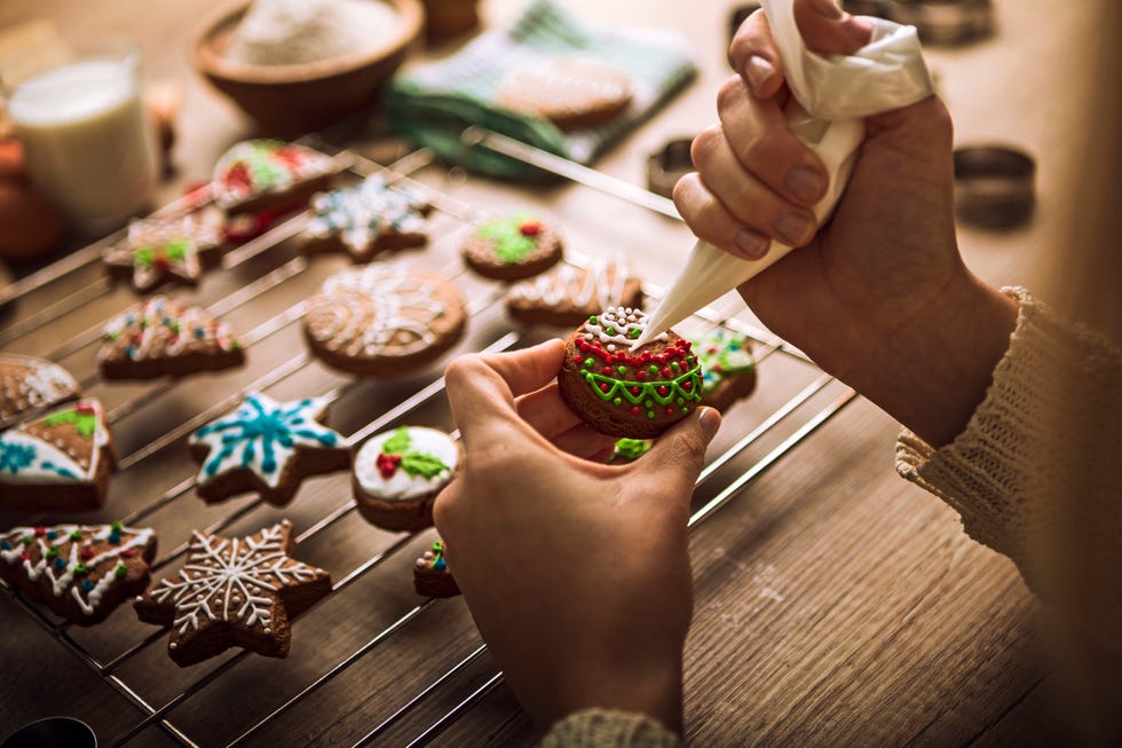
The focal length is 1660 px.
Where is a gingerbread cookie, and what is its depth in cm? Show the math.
Pixel: (234, 596)
Edge pixels: (144, 621), (318, 568)
Size in pixels = √((318 - 144)² + (621 - 568)²) = 182 px
True size ≈ 6.7 cm
Depth = focal length × true size / size in pixels = 1660 × 6.7 / 182 = 61.1 cm
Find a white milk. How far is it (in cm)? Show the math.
Pixel: (88, 140)
Edge pixels: (61, 67), (118, 225)
Size in pixels = √((118 - 61)² + (225 - 67)²) = 168 px
True size ≈ 8.4 cm
Depth = focal length × true size / size in pixels = 1660 × 8.4 / 168 = 83.0 cm
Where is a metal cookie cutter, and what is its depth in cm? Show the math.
Pixel: (994, 186)
Edge pixels: (959, 148), (1025, 220)
Size in pixels = √((1025 - 959)² + (220 - 148)²) = 98 px
True size ≈ 4.6 cm
Depth = focal length × true size / size in pixels = 1660 × 4.6 / 98 = 77.9 cm
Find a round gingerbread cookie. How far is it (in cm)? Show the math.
Pixel: (384, 320)
Edge pixels: (303, 327), (466, 312)
Size in pixels = √((466 - 303)² + (327 - 312)²) = 164 px
True size ≈ 7.1 cm
Depth = focal length × true size / size in pixels = 1660 × 7.1 / 164 = 71.9 cm
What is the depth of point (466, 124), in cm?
87.2
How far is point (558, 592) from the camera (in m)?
0.522
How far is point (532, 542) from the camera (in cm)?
52.8
